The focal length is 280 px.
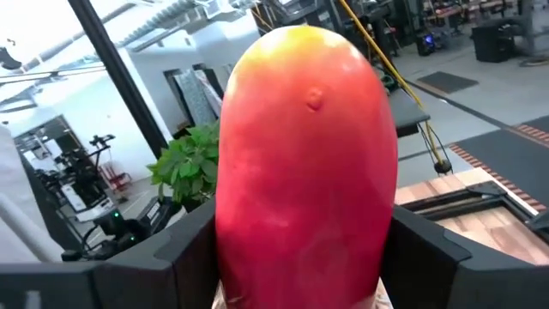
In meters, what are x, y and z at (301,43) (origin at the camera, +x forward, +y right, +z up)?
(0.071, 0.007, 0.029)

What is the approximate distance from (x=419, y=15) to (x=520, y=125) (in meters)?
3.642

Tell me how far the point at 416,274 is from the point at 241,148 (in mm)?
56

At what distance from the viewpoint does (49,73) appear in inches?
185.28

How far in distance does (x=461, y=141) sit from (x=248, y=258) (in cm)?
310.9

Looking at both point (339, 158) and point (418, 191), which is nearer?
point (339, 158)

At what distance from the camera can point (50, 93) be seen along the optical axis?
4.801 meters

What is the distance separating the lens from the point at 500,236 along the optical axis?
558 mm

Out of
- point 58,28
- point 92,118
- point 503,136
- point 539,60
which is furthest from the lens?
point 92,118

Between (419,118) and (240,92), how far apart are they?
98.4cm

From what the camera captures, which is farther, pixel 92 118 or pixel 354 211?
pixel 92 118

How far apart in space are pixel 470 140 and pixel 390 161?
3.078 m

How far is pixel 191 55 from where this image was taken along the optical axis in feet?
17.526

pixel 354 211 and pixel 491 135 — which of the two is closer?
pixel 354 211

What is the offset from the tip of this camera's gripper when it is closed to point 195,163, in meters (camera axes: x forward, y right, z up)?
(0.425, -0.159, 0.005)

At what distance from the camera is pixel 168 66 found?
5.330 m

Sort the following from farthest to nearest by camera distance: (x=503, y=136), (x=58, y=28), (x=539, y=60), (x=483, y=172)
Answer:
(x=58, y=28) → (x=539, y=60) → (x=503, y=136) → (x=483, y=172)

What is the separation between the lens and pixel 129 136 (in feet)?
16.792

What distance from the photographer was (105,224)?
0.769 m

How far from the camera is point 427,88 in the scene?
4.376m

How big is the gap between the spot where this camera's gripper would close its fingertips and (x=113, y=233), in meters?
0.834

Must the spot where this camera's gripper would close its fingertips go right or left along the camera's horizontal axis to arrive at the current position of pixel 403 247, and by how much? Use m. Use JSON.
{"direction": "right", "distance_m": 0.026}

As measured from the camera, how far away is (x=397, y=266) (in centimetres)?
8.1

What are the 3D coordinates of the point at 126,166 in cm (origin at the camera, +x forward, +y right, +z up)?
(503.8, -265.5, -18.6)

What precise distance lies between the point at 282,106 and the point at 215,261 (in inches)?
2.04

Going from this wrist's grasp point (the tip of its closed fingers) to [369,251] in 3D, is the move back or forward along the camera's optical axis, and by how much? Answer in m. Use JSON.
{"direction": "back", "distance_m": 0.031}

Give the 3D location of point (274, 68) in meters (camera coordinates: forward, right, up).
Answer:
(0.070, 0.000, 0.022)
